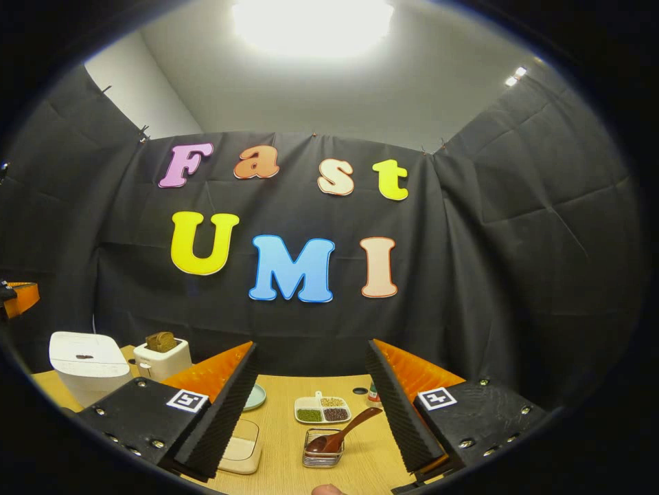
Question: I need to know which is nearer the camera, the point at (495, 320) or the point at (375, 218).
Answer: point at (495, 320)

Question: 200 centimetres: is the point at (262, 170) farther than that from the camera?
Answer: no

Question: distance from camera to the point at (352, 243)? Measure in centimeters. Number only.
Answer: 104

